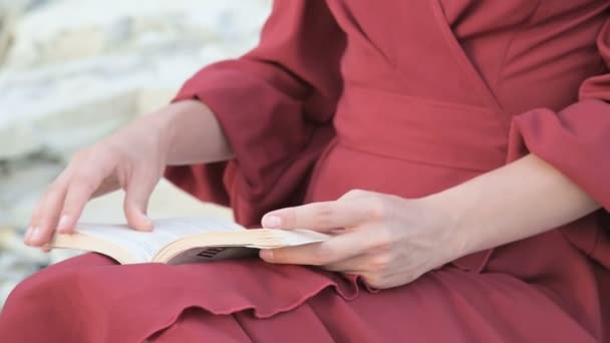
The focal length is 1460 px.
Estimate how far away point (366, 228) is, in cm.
118.4
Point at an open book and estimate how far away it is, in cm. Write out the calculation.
Location: (181, 241)
Edge pixels: (50, 243), (327, 237)
Span in pixels = √((327 - 50)² + (243 - 237)²) = 277 px
Actual span ≈ 23.0 cm
Depth = focal length · actual span / span in pixels = 1460 · 23.0 / 277 = 121.2 cm
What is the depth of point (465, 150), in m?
1.324
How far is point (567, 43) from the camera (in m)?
1.294
